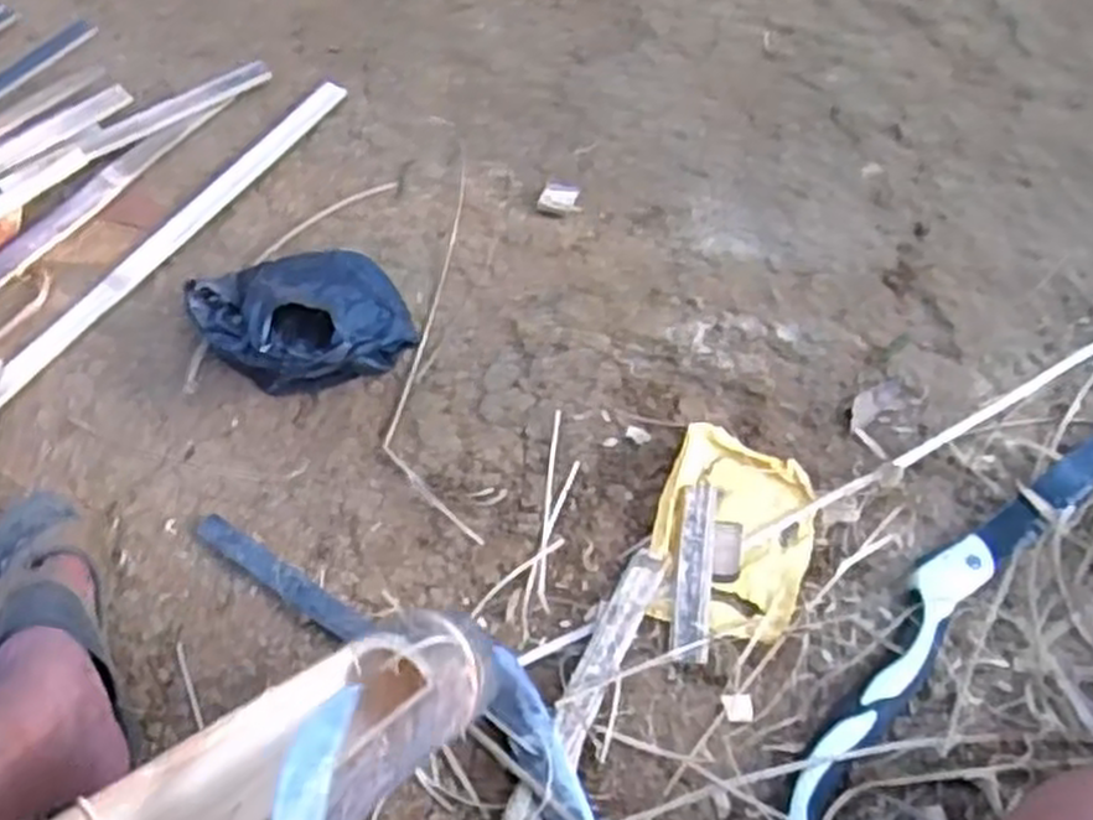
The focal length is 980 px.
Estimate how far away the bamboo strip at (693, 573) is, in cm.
84.6
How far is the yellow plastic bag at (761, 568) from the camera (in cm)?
86.9
